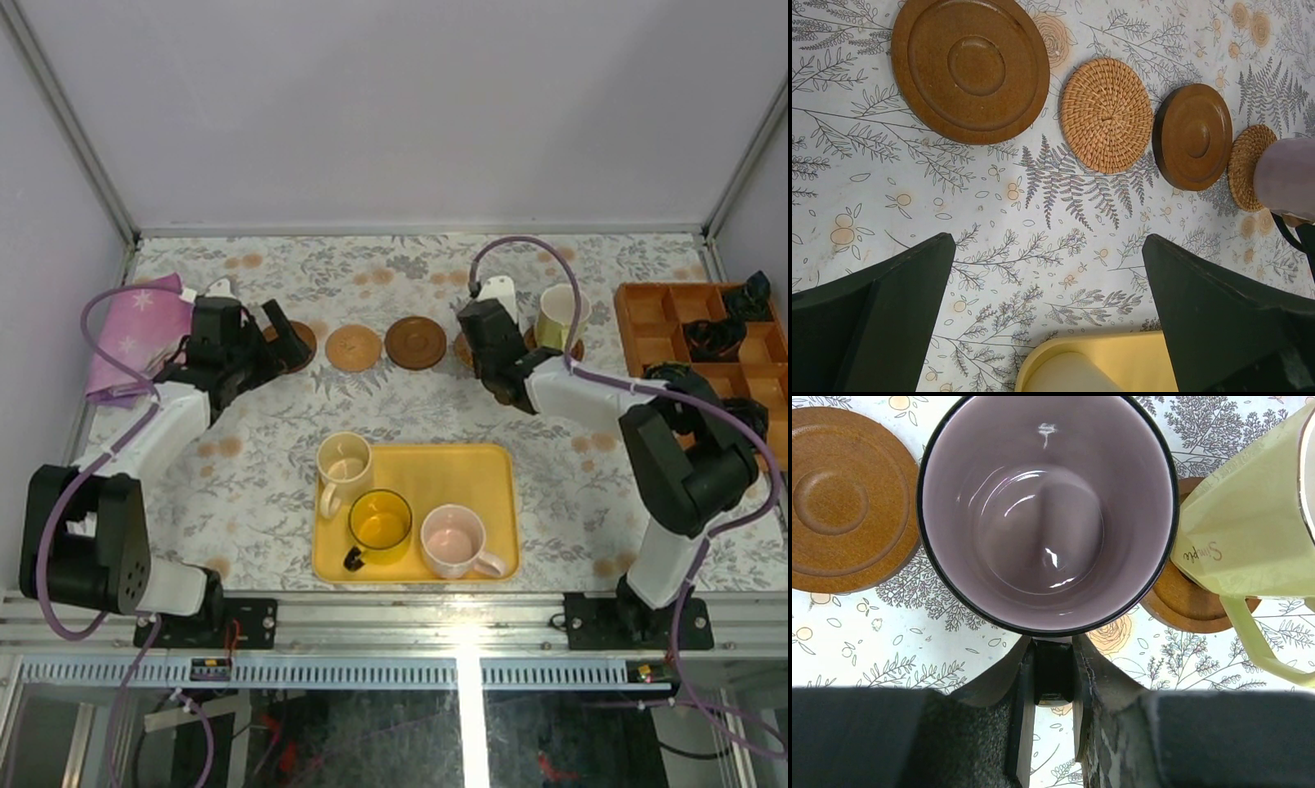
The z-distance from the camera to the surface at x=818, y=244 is 0.193 metres.
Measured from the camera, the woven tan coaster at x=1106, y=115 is 0.276 metres away.
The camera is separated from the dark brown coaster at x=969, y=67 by 0.218 metres.
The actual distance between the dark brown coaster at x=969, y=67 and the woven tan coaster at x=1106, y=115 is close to 0.119 metres.
